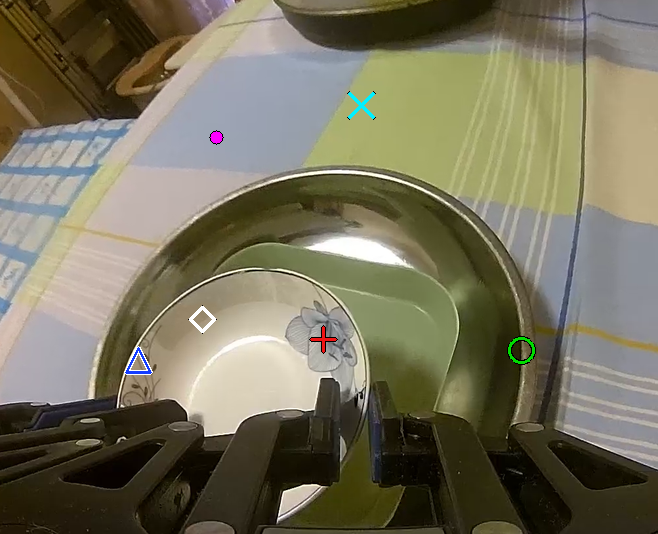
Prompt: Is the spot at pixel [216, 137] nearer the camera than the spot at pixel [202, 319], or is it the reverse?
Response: The spot at pixel [202, 319].

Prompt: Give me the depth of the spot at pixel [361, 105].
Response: ~34.4 cm.

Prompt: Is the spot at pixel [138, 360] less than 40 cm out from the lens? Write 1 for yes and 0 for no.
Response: 1

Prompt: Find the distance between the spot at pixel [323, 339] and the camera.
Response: ~16.8 cm.

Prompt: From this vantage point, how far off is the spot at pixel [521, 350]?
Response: ~17.7 cm.

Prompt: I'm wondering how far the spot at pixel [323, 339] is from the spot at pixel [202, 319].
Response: ~5.0 cm.

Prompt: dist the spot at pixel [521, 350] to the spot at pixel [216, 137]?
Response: ~29.2 cm.

